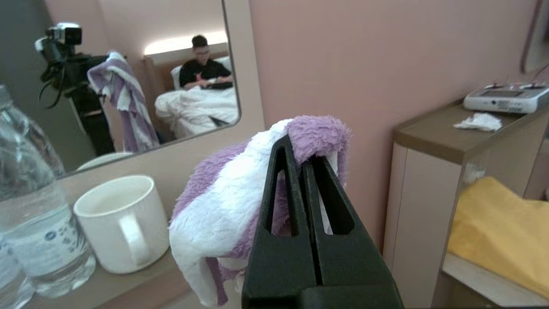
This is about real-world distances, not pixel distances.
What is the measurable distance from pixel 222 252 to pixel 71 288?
324 millimetres

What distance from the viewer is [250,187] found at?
0.422 ft

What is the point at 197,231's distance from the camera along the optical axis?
0.130m

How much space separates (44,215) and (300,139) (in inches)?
13.04

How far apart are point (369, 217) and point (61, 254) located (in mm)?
758

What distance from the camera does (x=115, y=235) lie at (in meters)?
0.328

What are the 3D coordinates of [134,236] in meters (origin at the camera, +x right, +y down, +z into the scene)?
(-0.154, 0.089, 0.315)

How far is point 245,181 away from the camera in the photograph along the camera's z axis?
0.130 meters

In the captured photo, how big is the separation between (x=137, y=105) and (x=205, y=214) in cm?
32.2

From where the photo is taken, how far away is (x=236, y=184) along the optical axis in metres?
0.130

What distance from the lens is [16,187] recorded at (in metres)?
0.293

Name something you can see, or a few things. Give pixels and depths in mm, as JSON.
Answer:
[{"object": "towel", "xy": [221, 197], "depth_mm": 130}]

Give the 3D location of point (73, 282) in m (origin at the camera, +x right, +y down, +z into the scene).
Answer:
(-0.239, 0.153, 0.340)

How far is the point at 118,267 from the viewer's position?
13.77 inches

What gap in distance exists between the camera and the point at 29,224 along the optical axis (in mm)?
303
